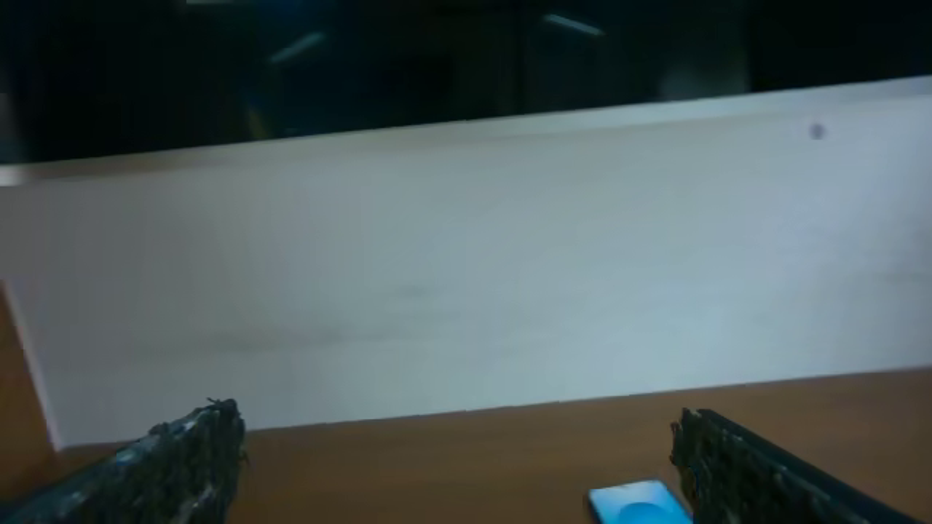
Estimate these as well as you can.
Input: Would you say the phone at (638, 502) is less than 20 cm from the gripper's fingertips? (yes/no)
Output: no
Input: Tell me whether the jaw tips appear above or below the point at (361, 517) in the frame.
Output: above
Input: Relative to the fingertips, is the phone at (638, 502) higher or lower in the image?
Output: lower
